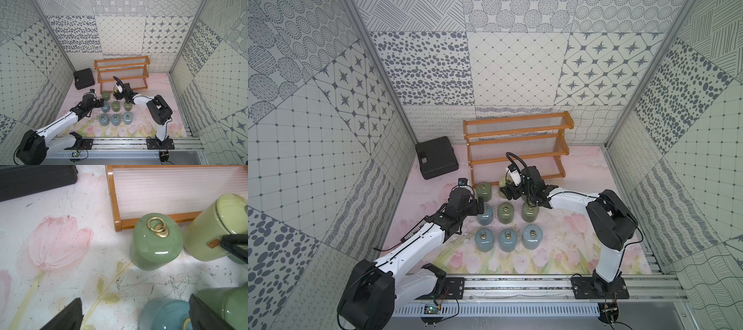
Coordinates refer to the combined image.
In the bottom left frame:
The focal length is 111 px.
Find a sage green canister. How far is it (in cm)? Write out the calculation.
Location: (157, 241)
Edge pixels: (131, 237), (182, 247)
Size in the image = √((182 − 131)² + (247 − 237)²) = 52 px
True size ≈ 7.3 cm
Distance = focal length × true size ÷ size in the image = 111 × 7.3 ÷ 52 = 15.6 cm
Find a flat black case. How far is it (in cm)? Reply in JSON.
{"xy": [23, 174], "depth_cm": 20.1}
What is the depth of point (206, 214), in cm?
16.9
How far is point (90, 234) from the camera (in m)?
0.226
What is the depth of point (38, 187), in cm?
23.2
